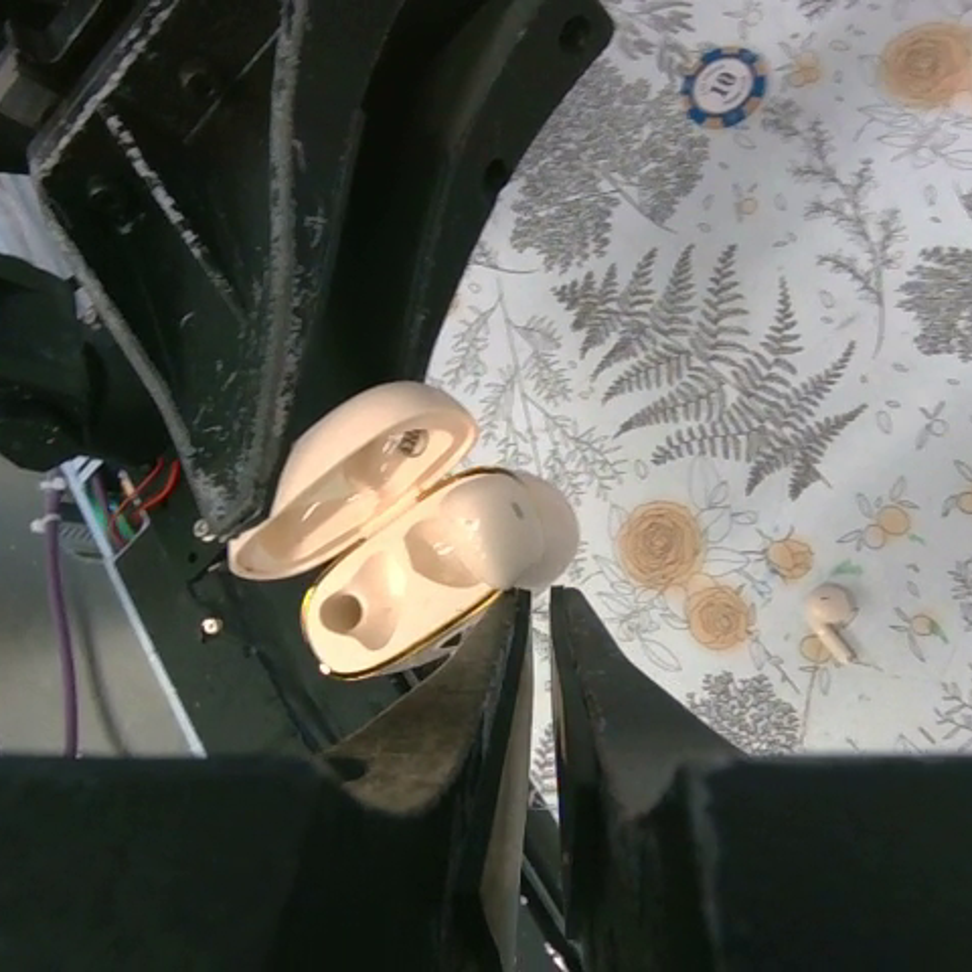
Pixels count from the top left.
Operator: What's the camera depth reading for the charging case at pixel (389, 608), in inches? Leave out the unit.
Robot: 6.2
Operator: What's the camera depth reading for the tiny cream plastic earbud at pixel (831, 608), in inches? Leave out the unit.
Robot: 14.0
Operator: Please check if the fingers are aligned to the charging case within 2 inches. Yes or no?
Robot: yes
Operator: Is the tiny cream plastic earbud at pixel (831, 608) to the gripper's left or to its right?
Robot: right
